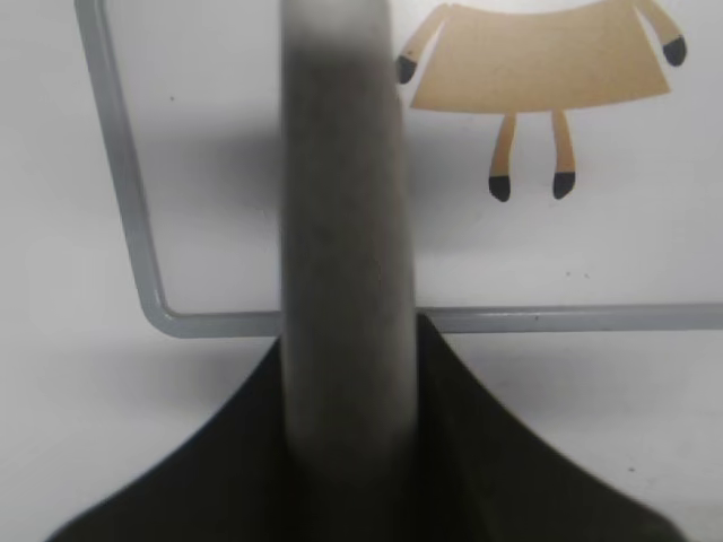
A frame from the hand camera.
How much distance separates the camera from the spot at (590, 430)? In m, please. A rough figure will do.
It's 0.18 m away.
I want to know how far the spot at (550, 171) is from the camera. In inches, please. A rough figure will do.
Looks like 5 in.
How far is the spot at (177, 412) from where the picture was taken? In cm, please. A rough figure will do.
Maybe 19 cm.
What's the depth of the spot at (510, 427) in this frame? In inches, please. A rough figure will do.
Around 3 in.
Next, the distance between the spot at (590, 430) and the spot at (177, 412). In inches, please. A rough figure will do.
About 5 in.
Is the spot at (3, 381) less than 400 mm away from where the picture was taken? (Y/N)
Y
